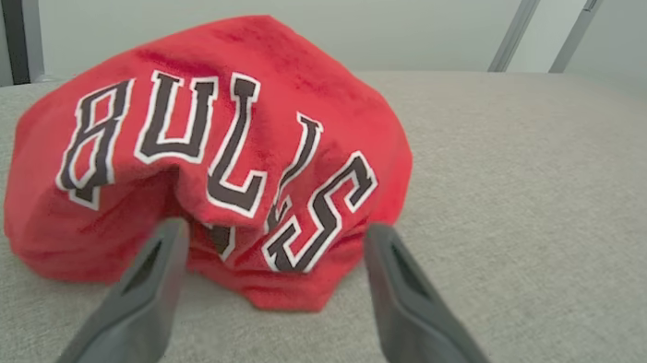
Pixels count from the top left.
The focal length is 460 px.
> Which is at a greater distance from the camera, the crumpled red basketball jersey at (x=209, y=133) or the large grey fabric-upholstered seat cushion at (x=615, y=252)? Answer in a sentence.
For the crumpled red basketball jersey at (x=209, y=133) versus the large grey fabric-upholstered seat cushion at (x=615, y=252), the deeper object is the large grey fabric-upholstered seat cushion.
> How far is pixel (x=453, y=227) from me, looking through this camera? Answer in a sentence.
From where the picture was taken, pixel (x=453, y=227) is about 28.7 cm away.
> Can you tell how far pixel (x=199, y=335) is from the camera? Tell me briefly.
Pixel (x=199, y=335) is at a depth of 18.6 cm.
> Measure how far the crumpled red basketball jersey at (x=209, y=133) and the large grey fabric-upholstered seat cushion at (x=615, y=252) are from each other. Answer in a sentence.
The vector from the crumpled red basketball jersey at (x=209, y=133) to the large grey fabric-upholstered seat cushion at (x=615, y=252) has a length of 28.4 cm.
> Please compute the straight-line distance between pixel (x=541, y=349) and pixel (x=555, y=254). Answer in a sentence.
Measured in 3D, the distance from pixel (x=541, y=349) to pixel (x=555, y=254) is 8.6 cm.
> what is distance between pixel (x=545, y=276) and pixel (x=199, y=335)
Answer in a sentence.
A string stretched from pixel (x=545, y=276) to pixel (x=199, y=335) would measure 20.0 cm.
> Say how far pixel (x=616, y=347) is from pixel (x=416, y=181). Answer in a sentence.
Measured point to point, pixel (x=616, y=347) and pixel (x=416, y=181) are 14.7 cm apart.
